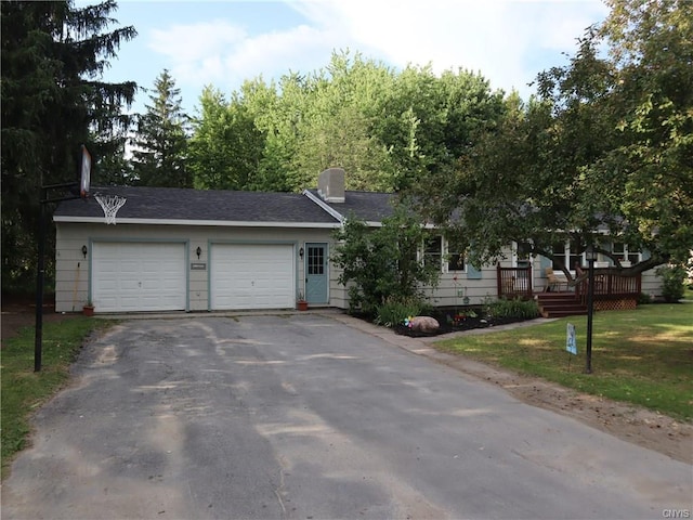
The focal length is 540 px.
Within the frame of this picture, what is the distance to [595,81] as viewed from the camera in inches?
314

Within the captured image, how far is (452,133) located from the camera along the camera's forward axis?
115ft

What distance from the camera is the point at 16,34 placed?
13.5 meters

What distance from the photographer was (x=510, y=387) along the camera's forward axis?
23.9ft

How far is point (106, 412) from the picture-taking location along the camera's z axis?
5.77m

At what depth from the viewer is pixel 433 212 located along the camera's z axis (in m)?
10.2

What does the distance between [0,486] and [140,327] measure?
839cm

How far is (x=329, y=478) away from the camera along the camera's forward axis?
408 cm

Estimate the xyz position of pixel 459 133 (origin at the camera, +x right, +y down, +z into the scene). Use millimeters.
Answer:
(7344, -8188, 34844)

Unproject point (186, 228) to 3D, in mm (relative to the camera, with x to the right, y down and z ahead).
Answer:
(-4497, -899, 15117)

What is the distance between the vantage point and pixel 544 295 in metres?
16.4

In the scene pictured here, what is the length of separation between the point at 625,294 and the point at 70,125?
18.2 meters

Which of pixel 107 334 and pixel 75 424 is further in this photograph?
pixel 107 334

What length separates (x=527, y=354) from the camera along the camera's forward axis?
376 inches

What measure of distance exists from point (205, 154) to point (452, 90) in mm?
16917

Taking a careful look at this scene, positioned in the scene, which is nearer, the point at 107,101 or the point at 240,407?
the point at 240,407

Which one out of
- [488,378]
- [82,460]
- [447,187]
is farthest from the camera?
[447,187]

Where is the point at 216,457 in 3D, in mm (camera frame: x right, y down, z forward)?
(-1087, 1646, 4473)

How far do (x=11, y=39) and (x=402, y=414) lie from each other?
44.6 feet

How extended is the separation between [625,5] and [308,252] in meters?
10.5

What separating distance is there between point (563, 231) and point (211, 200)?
38.9 ft

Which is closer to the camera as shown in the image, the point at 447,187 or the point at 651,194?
the point at 651,194

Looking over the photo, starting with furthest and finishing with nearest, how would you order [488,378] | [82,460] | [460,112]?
[460,112]
[488,378]
[82,460]
